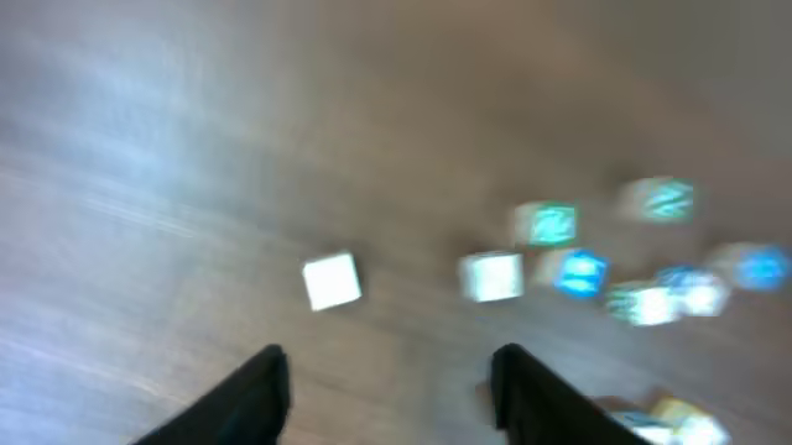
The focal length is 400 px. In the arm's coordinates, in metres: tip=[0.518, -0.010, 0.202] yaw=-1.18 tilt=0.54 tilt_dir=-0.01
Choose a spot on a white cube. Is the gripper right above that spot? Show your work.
White cube: at (332, 281)
Going straight down, the gripper lands at: (333, 281)
Gap right in the image ≈ -0.001 m
Gap up in the image ≈ 0.000 m
Image right, in the arm's axes = (cos(yaw), sin(yaw)) = (cos(-1.18), sin(-1.18)) = (0.381, -0.925)
Image up, in the arm's axes = (-sin(yaw), cos(yaw)) = (0.925, 0.381)
Move = gap right * image right + gap up * image up = -0.001 * (0.381, -0.925) + 0.000 * (0.925, 0.381) = (0.000, 0.001) m
New position = tip + move = (0.518, -0.010) + (0.000, 0.001) = (0.518, -0.009) m
Length of the move = sqrt(0.000^2 + 0.001^2) = 0.001 m
Lined up (within 0.02 m)? 0.001 < 0.02, so yes
